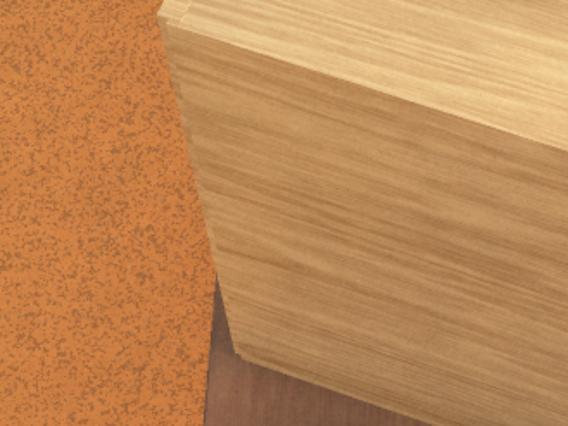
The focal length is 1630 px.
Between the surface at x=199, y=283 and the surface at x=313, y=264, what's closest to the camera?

The surface at x=313, y=264

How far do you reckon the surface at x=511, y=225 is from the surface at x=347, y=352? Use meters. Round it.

Approx. 0.3 m

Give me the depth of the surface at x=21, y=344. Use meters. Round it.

Approx. 2.3 m

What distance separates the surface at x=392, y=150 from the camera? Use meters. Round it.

Approx. 1.0 m

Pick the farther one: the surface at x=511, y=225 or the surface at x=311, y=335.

The surface at x=311, y=335

